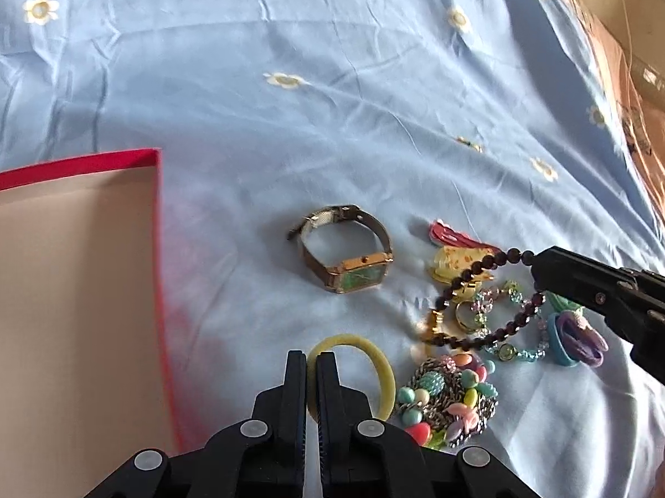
[request] How much jaw opening does the watch require? In cm, please. Answer in JSON.
[reply] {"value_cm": 6.3}
[request] closer one? the blue flowered bedsheet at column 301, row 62 / the red-rimmed box
Answer in JSON.
[reply] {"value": "red-rimmed box"}
